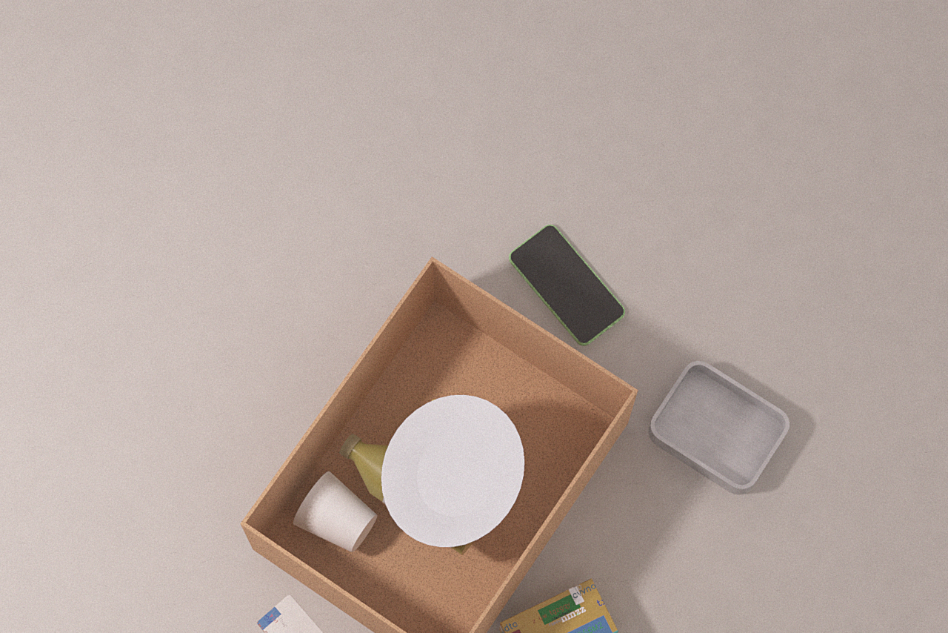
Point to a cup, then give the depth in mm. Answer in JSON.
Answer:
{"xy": [335, 514], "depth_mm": 2714}

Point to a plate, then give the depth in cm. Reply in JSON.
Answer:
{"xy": [452, 471], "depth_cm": 267.8}

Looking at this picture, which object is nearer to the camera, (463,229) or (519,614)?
(519,614)

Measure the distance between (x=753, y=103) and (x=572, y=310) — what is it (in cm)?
38.0

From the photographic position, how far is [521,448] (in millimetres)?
2633

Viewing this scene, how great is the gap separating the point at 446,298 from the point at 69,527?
1.819ft

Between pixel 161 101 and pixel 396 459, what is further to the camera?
pixel 161 101

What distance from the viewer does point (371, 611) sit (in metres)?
2.586

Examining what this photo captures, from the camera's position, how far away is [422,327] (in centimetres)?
285.7

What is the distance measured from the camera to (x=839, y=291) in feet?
9.440

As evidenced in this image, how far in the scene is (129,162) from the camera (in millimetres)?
2922

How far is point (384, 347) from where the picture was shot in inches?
108.18

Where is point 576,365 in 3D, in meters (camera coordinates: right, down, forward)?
(0.126, 0.059, 2.716)

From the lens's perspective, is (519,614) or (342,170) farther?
(342,170)

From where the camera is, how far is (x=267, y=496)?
2.644 meters

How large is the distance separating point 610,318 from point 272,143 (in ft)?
1.653

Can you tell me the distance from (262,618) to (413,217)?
55.7cm

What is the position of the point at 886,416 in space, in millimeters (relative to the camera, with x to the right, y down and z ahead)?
(527, 128, 2831)

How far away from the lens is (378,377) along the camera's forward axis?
9.281 feet
